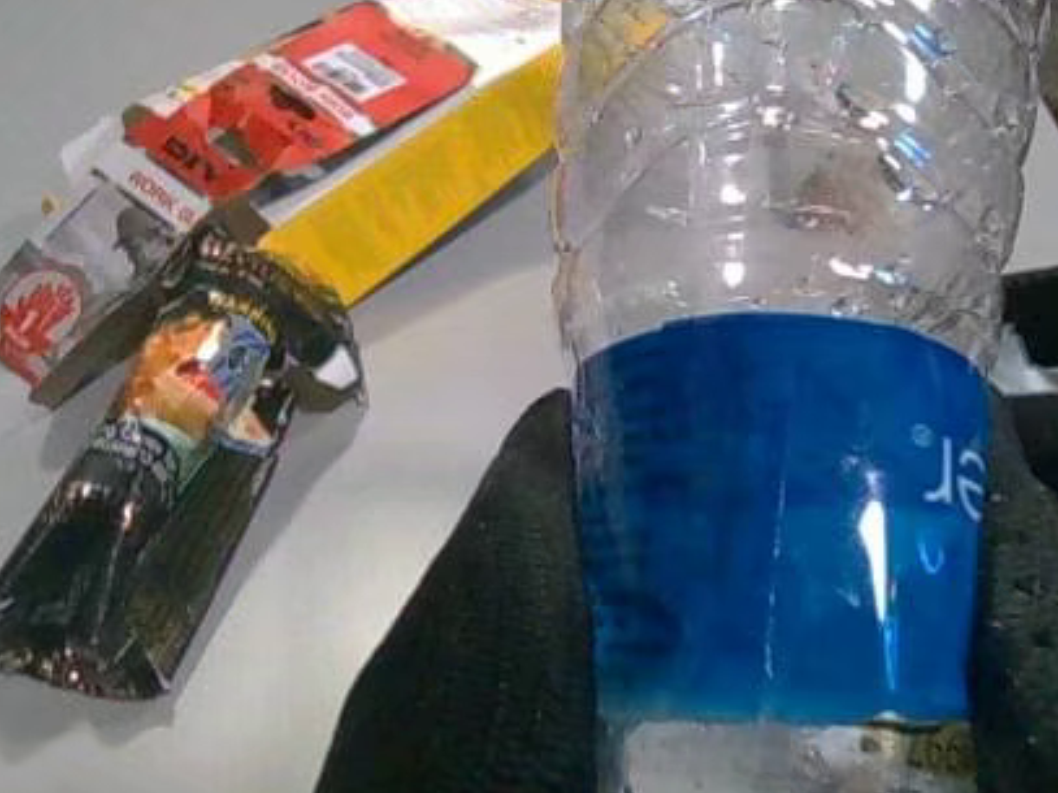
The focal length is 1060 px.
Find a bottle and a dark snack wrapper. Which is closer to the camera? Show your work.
Bottle: at (794, 149), depth ≈ 8.1 cm
Dark snack wrapper: at (157, 461), depth ≈ 21.5 cm
Depths: 8.1 < 21.5
Closer to the camera: bottle
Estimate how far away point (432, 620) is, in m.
0.069
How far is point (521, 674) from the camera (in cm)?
6.4
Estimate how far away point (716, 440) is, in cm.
6.6
